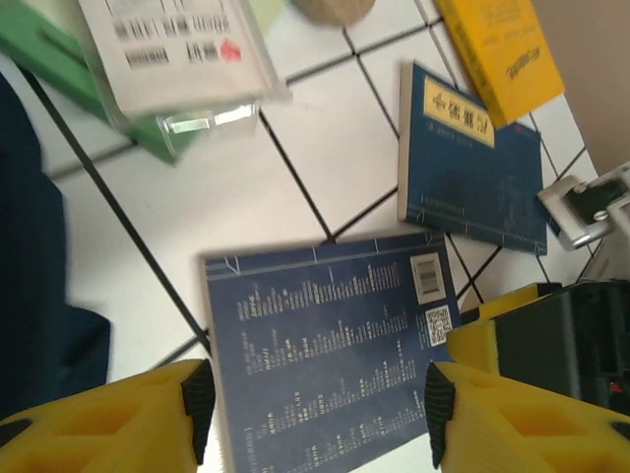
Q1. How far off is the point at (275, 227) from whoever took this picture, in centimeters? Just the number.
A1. 23.1

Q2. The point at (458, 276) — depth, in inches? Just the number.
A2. 12.3

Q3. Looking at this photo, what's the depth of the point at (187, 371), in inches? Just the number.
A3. 3.2

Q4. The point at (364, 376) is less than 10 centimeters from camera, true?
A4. No.

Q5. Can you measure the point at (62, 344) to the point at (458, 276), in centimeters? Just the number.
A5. 26.8

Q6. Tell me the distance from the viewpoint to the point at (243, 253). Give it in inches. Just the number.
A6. 8.6

